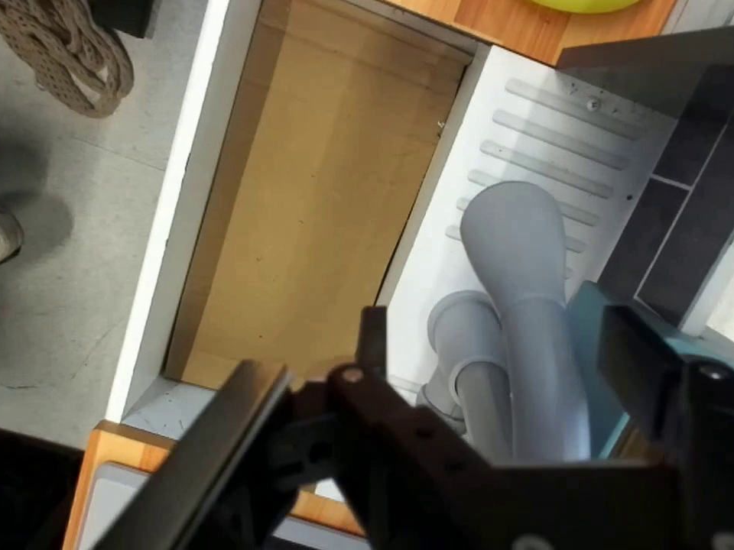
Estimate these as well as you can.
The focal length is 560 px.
### What is the depth value of the white sink located at column 170, row 190 in cm? No need to be exact. Spell it out.
thirty-six centimetres

### What is the depth value of pixel column 462, row 455 in cm? No need to be exact. Spell it out.
nine centimetres

### What is the depth value of pixel column 26, row 391 in cm? No need to be exact. Spell it out.
one hundred eleven centimetres

### What is the depth value of pixel column 655, row 192 in cm? No need to be exact. Spell it out.
thirty-one centimetres

### What is the depth value of pixel column 294, row 91 in cm? No need to be exact. Spell it out.
forty-one centimetres

### What is the depth value of pixel column 80, row 235 in cm? No need to be exact. Spell it out.
one hundred centimetres

### From the camera, how far is pixel column 733, row 135 in cm? No need to be exact. Spell it out.
twenty-six centimetres

### Determine the distance from pixel column 655, row 192 to the white sink located at column 170, row 190. [cm] No need to be exact. Spell it out.
twenty-nine centimetres

